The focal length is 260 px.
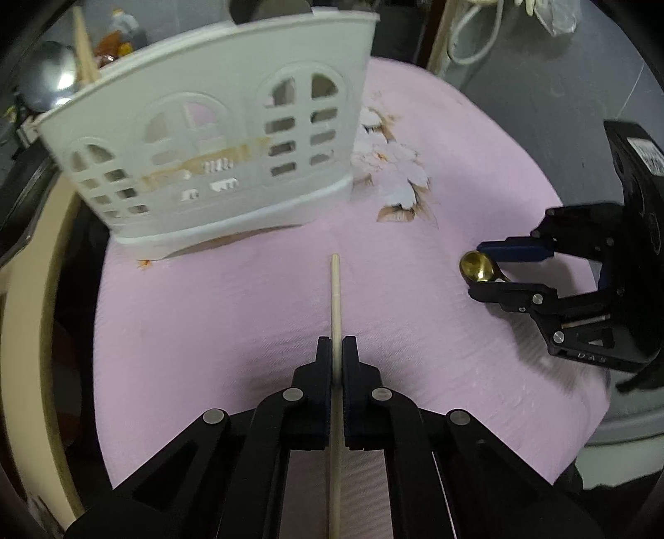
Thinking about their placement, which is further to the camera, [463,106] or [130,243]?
[463,106]

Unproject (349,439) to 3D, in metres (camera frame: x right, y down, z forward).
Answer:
(0.005, 0.047, 0.064)

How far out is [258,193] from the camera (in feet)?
0.436

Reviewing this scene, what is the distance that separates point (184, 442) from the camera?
5.1 centimetres

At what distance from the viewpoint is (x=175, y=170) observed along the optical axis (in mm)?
95

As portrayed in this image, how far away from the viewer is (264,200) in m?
0.140

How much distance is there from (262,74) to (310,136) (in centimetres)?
4.7

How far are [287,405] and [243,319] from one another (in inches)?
3.04

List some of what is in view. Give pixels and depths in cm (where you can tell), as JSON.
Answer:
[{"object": "white plastic utensil caddy", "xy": [207, 165], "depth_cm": 10.1}, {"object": "wooden chopstick", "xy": [335, 290], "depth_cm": 14.5}, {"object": "steel ladle", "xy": [50, 78]}, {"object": "spoon", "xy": [477, 265], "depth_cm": 14.9}, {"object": "pink cloth", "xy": [207, 311], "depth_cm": 13.7}]

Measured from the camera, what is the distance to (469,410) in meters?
0.122

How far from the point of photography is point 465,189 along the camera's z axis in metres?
0.205

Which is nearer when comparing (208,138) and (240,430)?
(240,430)

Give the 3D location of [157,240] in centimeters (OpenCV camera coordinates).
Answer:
(-11.1, -2.5, 13.1)

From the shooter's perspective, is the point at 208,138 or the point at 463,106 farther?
the point at 463,106

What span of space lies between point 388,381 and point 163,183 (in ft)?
0.511

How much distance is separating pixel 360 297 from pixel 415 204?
0.310 ft

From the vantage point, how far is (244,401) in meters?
0.117

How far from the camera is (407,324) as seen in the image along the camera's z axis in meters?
0.143
